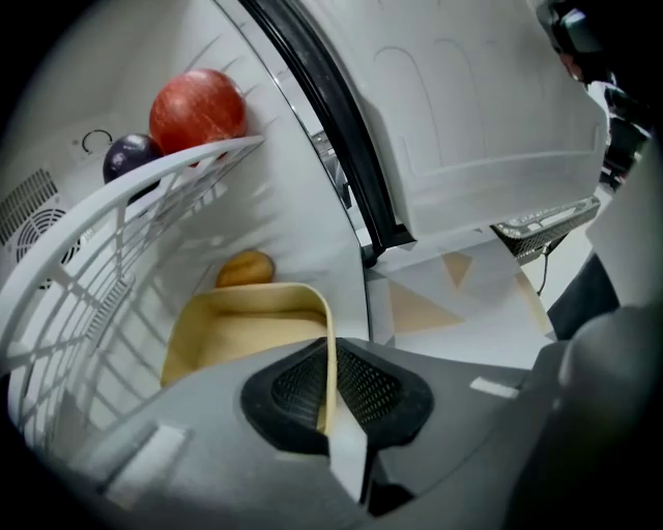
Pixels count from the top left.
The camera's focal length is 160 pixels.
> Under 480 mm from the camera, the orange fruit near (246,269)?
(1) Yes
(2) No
1
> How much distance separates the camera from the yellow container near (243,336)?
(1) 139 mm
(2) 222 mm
1
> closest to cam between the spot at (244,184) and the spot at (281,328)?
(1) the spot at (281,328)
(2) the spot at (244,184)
1
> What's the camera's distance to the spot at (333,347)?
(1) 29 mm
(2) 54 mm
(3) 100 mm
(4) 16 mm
3
